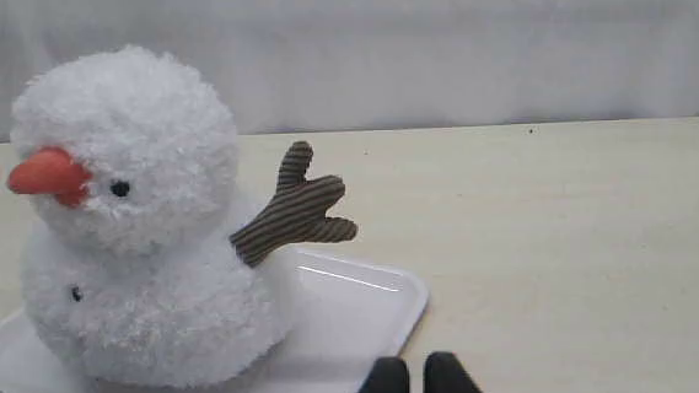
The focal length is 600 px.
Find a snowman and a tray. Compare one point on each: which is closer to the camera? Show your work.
Snowman: at (136, 222), depth: about 27.2 cm
Tray: at (358, 307), depth: about 42.8 cm
Depths: 27.2 < 42.8
Answer: snowman
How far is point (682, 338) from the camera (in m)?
0.391
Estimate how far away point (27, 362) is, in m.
0.391
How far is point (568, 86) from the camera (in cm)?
67.6
